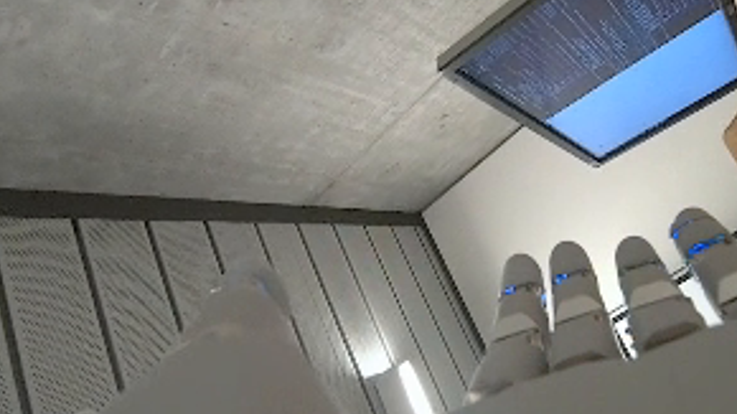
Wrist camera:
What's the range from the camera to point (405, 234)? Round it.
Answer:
2.6m
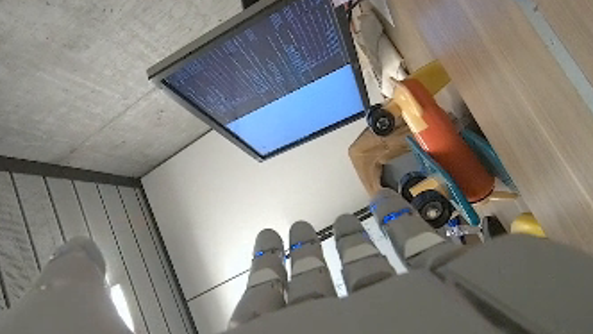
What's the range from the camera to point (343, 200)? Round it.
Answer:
2.4m
